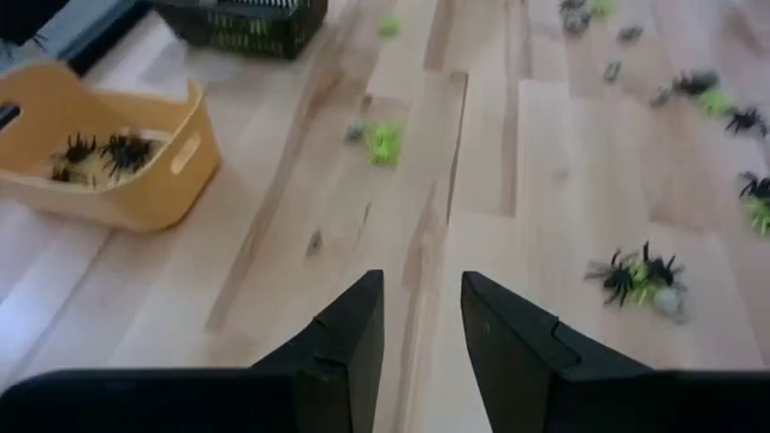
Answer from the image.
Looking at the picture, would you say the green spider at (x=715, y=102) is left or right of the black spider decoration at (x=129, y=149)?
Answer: right
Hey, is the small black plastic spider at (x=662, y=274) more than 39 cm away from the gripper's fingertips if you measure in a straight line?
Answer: No
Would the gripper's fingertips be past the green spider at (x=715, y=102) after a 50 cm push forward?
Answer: Yes
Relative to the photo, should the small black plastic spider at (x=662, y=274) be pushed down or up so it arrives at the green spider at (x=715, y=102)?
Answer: up
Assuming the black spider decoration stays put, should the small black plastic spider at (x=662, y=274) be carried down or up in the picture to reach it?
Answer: up
